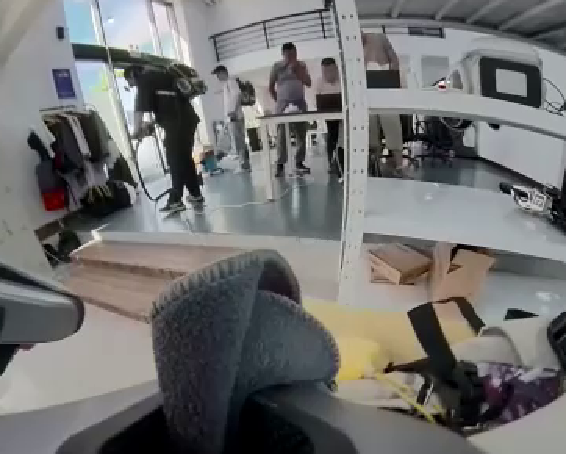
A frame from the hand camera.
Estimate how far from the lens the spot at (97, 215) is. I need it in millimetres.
2346mm
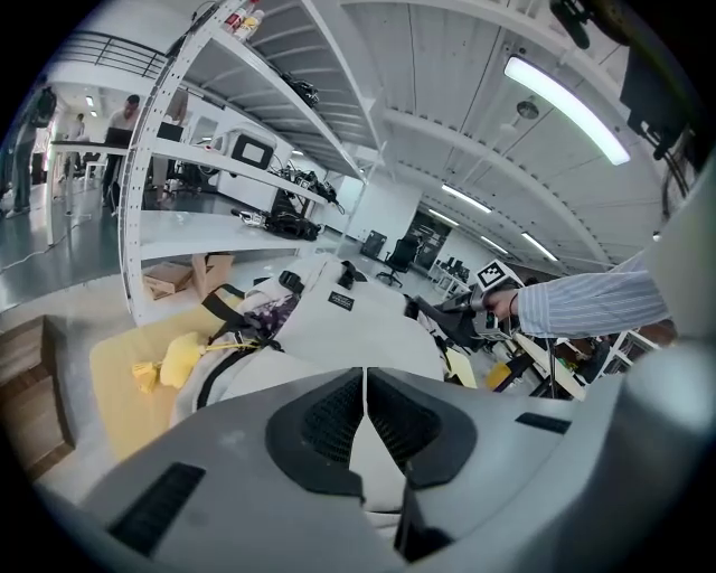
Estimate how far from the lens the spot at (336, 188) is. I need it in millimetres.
2099mm
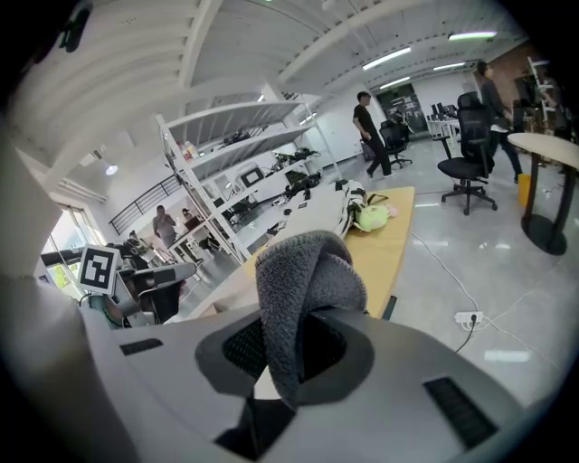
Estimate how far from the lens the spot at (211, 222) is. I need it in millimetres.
1480mm
